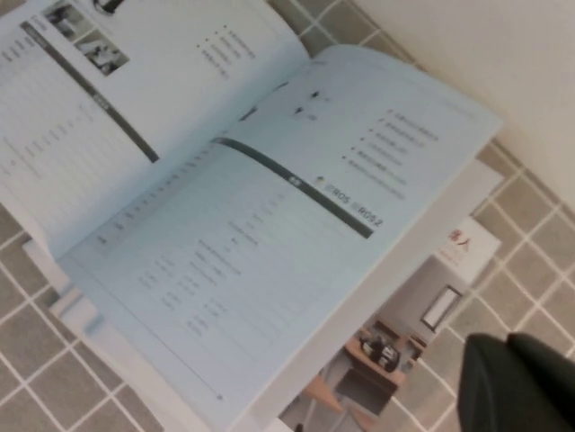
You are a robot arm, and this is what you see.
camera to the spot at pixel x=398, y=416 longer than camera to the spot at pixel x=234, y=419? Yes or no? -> Yes
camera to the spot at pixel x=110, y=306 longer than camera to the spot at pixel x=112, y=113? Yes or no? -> No
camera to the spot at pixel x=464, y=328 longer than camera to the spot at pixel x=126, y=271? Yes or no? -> Yes
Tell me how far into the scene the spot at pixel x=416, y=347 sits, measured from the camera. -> 451 millimeters
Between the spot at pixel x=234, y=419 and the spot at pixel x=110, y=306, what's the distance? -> 121 millimeters
